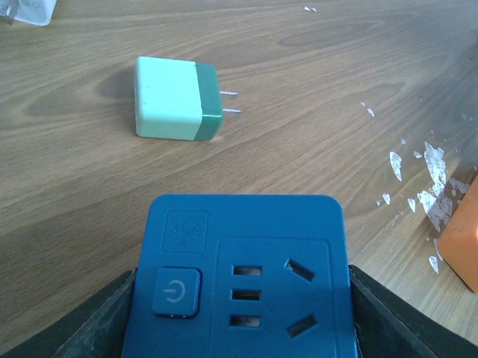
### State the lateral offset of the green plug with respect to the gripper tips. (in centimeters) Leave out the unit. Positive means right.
-3.2

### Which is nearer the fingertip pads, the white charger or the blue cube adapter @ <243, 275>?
blue cube adapter

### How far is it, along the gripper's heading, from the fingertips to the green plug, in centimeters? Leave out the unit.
8.7

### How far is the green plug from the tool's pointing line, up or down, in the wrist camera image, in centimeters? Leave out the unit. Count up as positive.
+4.7

